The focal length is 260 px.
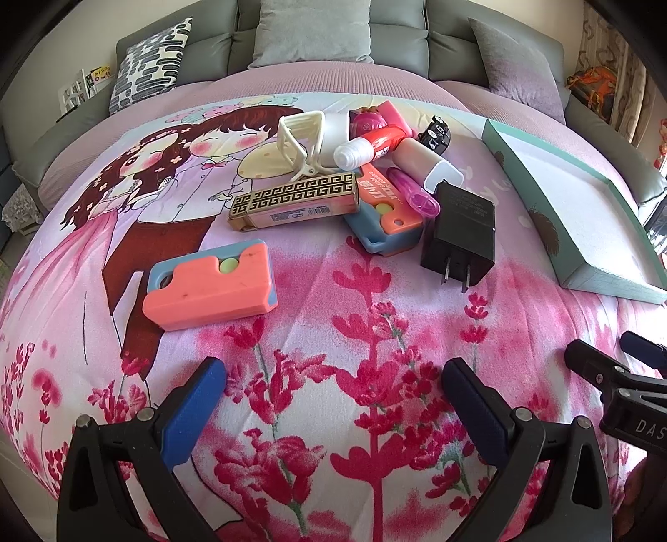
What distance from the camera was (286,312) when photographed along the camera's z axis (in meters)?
0.122

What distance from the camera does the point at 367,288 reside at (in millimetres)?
129

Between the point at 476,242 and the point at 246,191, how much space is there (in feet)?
0.519

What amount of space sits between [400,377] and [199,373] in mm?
85

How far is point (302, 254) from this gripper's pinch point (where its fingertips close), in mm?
57

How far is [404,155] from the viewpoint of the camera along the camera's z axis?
16.7 centimetres

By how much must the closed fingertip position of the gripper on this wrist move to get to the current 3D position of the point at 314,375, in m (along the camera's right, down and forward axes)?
(-0.007, 0.003, -0.025)

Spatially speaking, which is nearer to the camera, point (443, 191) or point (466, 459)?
point (466, 459)

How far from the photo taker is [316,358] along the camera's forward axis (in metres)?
0.109

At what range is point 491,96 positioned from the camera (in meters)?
0.495

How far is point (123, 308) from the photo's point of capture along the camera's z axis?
4.65 inches

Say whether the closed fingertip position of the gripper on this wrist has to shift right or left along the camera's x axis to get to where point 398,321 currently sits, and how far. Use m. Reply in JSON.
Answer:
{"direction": "right", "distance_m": 0.032}

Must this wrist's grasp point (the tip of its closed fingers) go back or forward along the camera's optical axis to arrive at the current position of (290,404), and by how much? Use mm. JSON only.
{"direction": "back", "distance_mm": 33}

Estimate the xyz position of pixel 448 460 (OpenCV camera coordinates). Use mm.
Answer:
(49, 73, 82)

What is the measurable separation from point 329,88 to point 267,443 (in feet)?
1.714

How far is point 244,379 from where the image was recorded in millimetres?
103

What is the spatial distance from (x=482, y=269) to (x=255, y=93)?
49.5 cm

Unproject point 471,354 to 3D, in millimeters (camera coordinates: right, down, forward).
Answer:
(68, 33, 110)

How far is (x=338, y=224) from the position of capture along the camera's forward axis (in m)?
0.154

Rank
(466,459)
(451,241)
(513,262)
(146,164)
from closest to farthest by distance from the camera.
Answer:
(466,459) < (451,241) < (513,262) < (146,164)

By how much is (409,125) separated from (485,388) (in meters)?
0.290

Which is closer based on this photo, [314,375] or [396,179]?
[314,375]

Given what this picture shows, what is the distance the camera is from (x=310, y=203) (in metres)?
0.132

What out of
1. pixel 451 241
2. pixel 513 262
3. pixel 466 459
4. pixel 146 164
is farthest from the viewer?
pixel 146 164

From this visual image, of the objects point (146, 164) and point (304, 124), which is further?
point (146, 164)

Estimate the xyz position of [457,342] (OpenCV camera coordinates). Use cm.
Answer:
(6.2, 2.7, 11.4)

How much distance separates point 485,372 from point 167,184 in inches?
11.00
